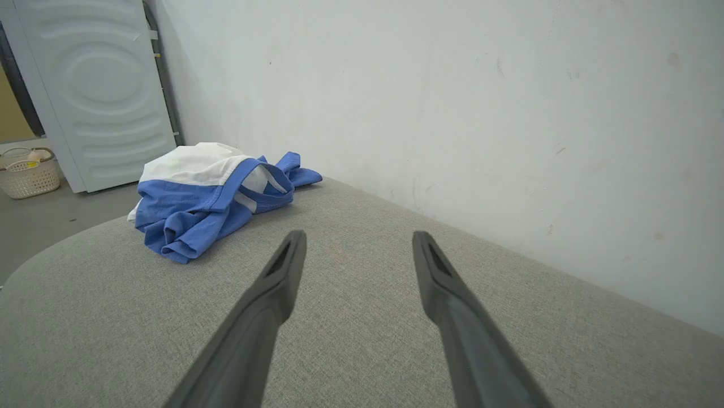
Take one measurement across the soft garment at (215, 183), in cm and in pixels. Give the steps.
Actual span ≈ 13.0 cm
Edge pixels: (194, 146), (241, 226)
Span in pixels = sqrt((241 - 194)^2 + (226 - 146)^2) = 93 px
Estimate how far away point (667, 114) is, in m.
0.31
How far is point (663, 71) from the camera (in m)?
0.30
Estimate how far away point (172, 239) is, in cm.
31.6
